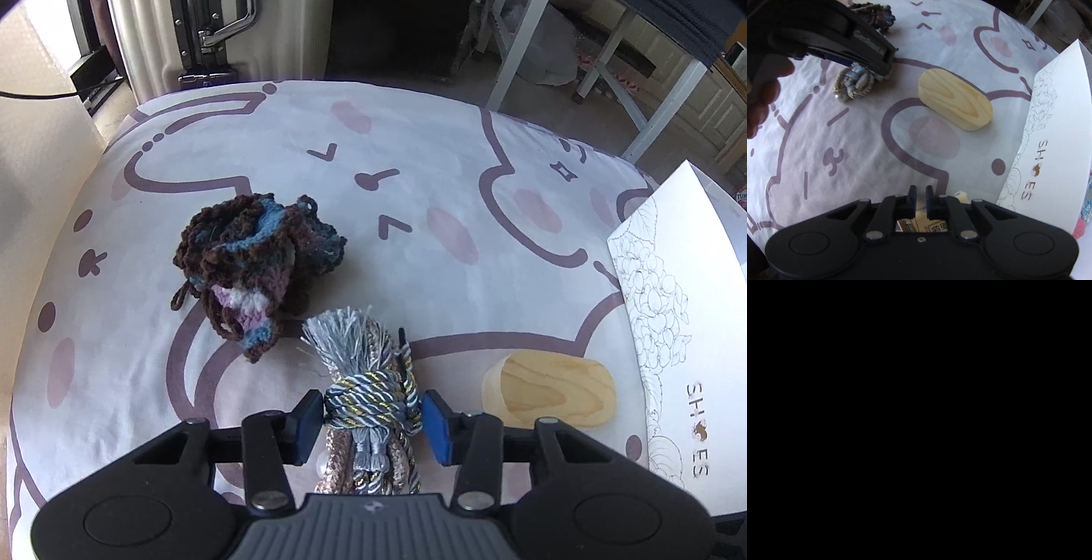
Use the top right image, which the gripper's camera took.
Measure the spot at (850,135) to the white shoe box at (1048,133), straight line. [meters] 0.220 meters.
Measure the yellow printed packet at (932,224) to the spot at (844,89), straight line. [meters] 0.173 meters.
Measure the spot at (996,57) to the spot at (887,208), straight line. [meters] 0.258 meters.
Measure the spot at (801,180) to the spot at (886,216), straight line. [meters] 0.171 meters.
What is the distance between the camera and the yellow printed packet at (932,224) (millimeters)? 141 millimeters.
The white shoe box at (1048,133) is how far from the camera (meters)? 0.128 meters.
